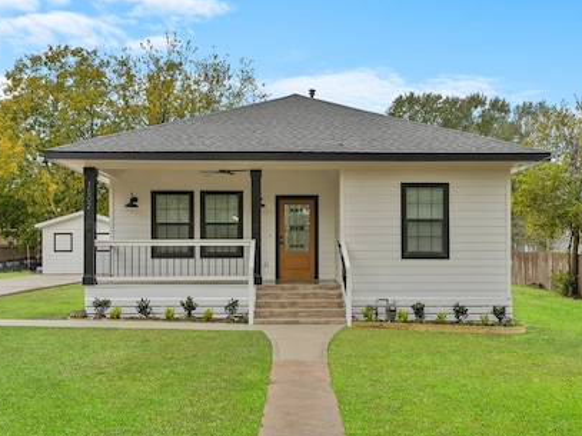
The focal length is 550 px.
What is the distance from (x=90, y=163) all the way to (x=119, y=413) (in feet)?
23.5

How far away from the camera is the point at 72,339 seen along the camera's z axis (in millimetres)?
8088

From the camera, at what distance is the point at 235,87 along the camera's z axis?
2810cm

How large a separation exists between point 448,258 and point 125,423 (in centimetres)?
777

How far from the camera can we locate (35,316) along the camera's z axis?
10635mm

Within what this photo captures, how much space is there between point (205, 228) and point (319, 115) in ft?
12.4

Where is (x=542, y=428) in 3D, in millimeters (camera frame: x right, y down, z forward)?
(1988, 1661, 4210)

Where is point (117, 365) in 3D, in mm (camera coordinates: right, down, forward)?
(-2041, 1742, 6400)

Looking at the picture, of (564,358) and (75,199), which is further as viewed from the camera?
(75,199)

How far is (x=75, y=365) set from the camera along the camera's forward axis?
6380 mm

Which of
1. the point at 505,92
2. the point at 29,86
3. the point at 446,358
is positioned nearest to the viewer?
the point at 446,358

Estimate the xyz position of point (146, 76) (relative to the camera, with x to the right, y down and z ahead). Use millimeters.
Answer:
(-7043, -6877, 27212)

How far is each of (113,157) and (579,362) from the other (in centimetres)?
838

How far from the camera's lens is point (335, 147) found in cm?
1046

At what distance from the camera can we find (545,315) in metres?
12.5

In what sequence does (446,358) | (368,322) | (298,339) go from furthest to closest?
(368,322)
(298,339)
(446,358)

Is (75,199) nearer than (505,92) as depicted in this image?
Yes

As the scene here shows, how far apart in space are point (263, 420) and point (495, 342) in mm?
5374

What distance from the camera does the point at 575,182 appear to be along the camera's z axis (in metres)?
17.9

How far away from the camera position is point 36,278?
2218cm

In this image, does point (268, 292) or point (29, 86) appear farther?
point (29, 86)

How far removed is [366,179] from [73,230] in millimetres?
17453

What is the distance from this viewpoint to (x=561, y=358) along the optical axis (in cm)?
730
